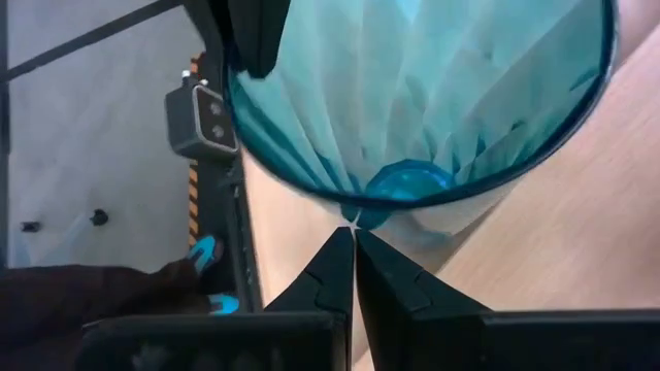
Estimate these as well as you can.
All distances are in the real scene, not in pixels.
**How far is the spot at (620,181) located from the spot at (598,110)?**
about 0.036 meters

**Looking at this photo, what's the depth of the spot at (179,229)?**
about 1.248 meters

**How much distance separates the camera from the spot at (382,333)?**
about 0.078 meters

**Order the spot at (598,110) and the spot at (557,339) by distance to the camera: which is closest?**
the spot at (557,339)

**Depth estimate for the spot at (296,288), please.**
about 0.067 meters

**In terms of distance to the camera, which is greater: the spot at (620,181) or the spot at (362,247)?**
the spot at (620,181)

**Q: distance between the spot at (296,288) and the spot at (382,333)?**
about 0.026 meters

